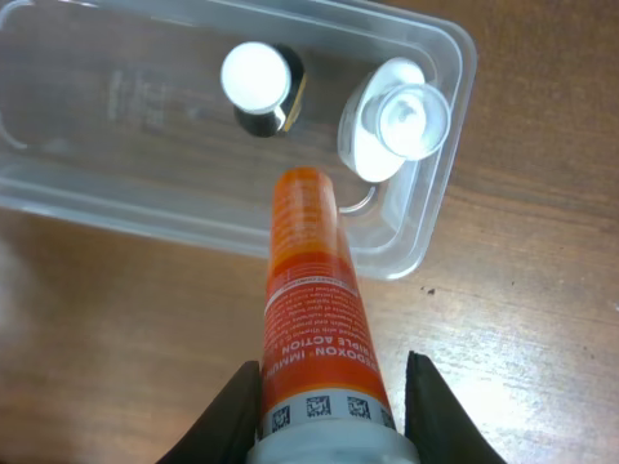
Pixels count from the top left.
[request] Camera-frame coordinates of the orange tube (x right, y down, z forward), in metres?
[reply] [0.002, 0.029, 0.077]
